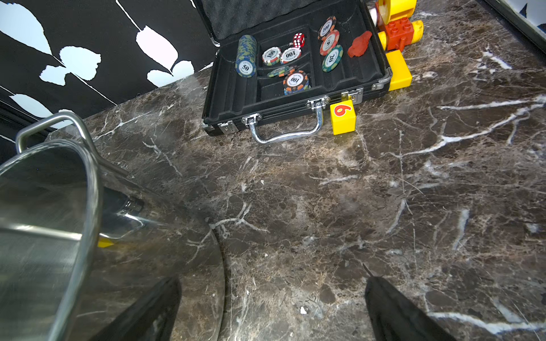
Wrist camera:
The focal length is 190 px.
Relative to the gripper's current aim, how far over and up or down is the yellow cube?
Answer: Right 8.9 cm; up 4.2 cm
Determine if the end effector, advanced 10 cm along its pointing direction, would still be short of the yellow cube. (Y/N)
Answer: Y
